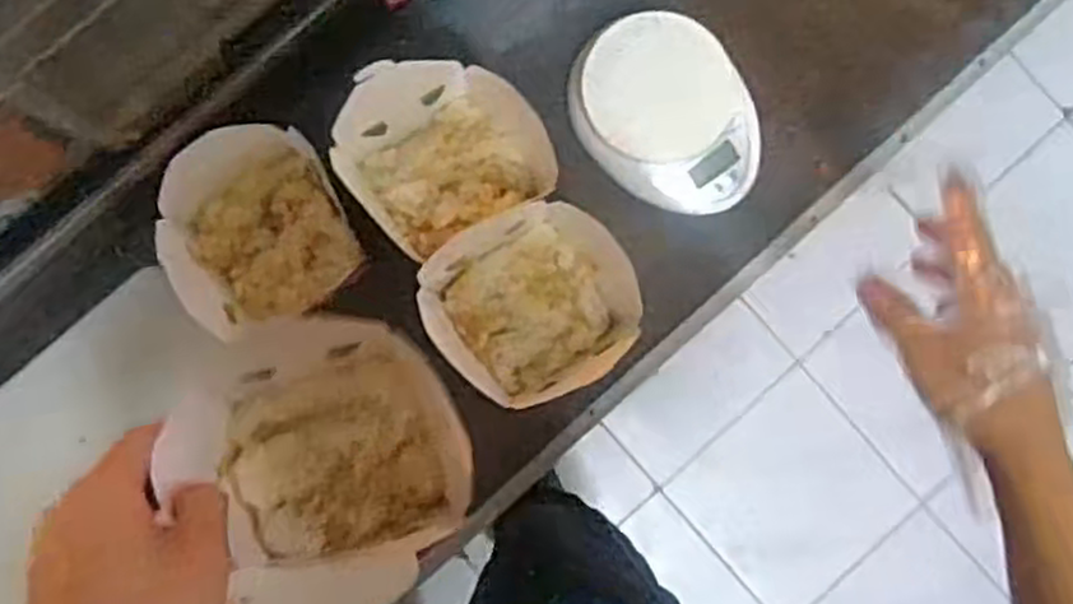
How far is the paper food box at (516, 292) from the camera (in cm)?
63.9
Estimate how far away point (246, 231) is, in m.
0.602
